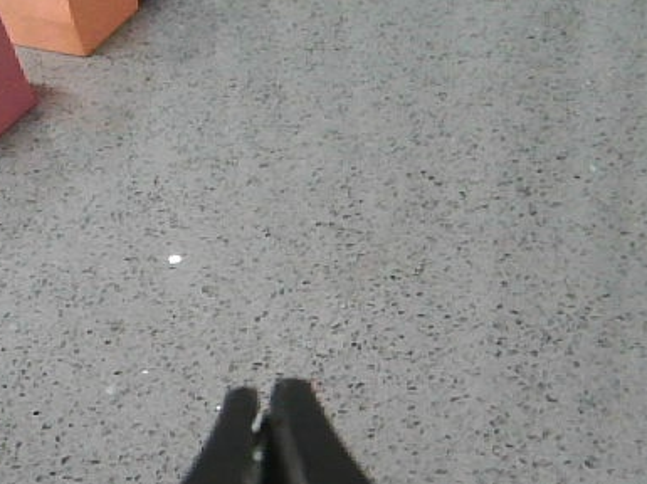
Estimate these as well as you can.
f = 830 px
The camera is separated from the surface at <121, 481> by 285 millimeters.
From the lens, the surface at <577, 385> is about 298 millimeters away.
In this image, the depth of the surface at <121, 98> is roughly 448 millimeters.
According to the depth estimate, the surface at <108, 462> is 290 millimeters from the camera.
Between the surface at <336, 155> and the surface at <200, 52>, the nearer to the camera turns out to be the surface at <336, 155>.
